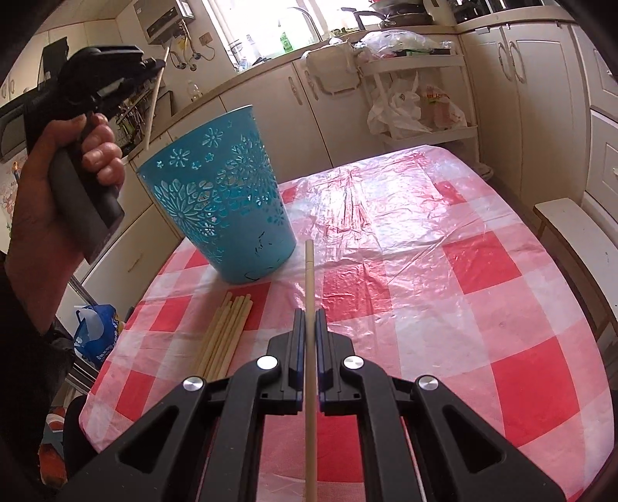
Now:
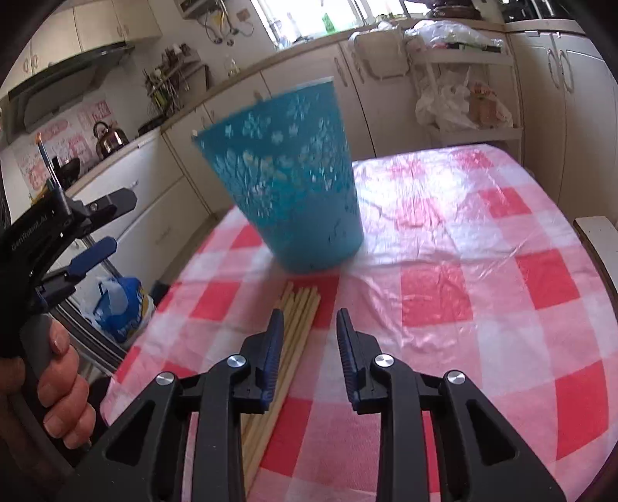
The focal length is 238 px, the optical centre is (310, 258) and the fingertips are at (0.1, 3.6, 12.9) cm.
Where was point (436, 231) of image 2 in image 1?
[362, 232]
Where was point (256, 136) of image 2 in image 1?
[180, 165]
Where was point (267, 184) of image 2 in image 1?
[194, 205]
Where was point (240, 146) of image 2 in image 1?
[169, 175]
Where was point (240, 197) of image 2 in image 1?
[176, 219]
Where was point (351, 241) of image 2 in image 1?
[280, 251]
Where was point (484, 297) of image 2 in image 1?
[405, 287]
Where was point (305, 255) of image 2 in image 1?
[238, 266]
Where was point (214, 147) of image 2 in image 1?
[152, 178]
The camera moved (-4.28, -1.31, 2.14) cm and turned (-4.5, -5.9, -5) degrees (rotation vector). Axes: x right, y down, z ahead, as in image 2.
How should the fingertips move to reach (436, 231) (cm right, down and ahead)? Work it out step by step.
In image 1: (362, 232)
Lens distortion: too large to triangulate
Estimated depth ≈ 20.9 cm
Right of the camera ≈ 12.4 cm
Down from the camera ≈ -2.6 cm
From the fingertips = (right, down, depth) - fingertips = (12.4, -2.6, 20.9) - (0.1, 3.6, 12.9) = (12.3, -6.2, 8.0) cm
Between the fingers? no
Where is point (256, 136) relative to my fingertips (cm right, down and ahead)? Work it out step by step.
In image 1: (180, 165)
Lens distortion: too large to triangulate
Estimated depth ≈ 13.5 cm
Right of the camera ≈ -3.5 cm
Down from the camera ≈ -7.8 cm
From the fingertips = (right, down, depth) - fingertips = (-3.5, -7.8, 13.5) - (0.1, 3.6, 12.9) = (-3.6, -11.4, 0.6) cm
Between the fingers? no
